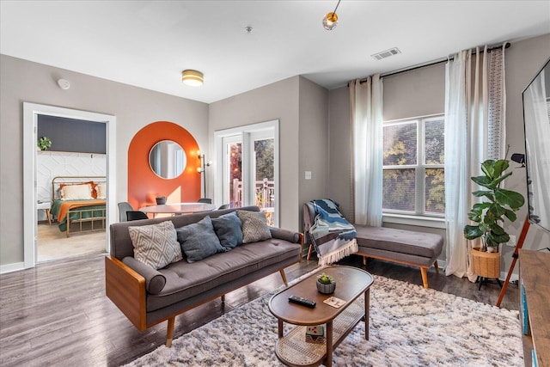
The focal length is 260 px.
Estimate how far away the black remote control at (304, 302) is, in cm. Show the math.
Edges: (288, 297), (316, 305)
Physical size across the line of sight ≈ 19.0 cm
Size in pixels = sqrt((316 - 288)^2 + (305 - 297)^2) = 29 px
Distance from the camera = focal length * physical size / size in pixels = 260 * 19.0 / 29 = 170.3 cm
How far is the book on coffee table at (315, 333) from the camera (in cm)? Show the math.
Edges: (305, 334), (325, 334)
Physical size across the line of sight ≈ 13.1 cm
Size in pixels = 325 - 305 = 20 px
Distance from the camera = focal length * physical size / size in pixels = 260 * 13.1 / 20 = 170.3 cm
